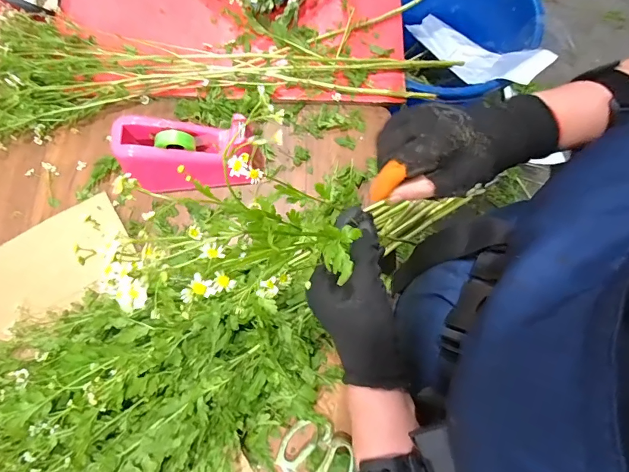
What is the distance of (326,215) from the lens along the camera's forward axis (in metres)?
0.591

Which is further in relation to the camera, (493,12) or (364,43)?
(493,12)

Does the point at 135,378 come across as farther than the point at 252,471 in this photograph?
No

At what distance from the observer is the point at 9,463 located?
0.411 m

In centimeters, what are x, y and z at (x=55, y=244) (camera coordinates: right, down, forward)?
(-39.2, 1.2, 55.7)

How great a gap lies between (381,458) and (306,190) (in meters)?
0.400

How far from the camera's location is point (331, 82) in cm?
64.4

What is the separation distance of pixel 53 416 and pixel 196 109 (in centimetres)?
47.0

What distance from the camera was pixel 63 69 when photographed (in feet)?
1.889

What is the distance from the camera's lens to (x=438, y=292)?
1.115ft

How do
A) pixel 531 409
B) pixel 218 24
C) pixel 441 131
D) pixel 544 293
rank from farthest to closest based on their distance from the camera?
pixel 218 24
pixel 441 131
pixel 544 293
pixel 531 409

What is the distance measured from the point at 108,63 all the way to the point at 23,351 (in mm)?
450

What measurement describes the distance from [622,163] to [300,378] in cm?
37.9

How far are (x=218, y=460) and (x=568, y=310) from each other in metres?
0.423

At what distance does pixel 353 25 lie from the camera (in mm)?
678

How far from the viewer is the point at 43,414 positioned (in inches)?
16.38

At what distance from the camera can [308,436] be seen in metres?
0.527

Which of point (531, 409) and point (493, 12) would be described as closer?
point (531, 409)

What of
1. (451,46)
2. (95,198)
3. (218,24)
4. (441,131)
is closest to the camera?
(441,131)

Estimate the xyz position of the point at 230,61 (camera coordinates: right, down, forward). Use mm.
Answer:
(-137, -281, 608)

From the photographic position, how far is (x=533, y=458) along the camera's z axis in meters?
0.177

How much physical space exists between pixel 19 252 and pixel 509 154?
646 millimetres

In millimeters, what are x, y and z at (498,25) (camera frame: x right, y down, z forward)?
(582, -672, 1269)
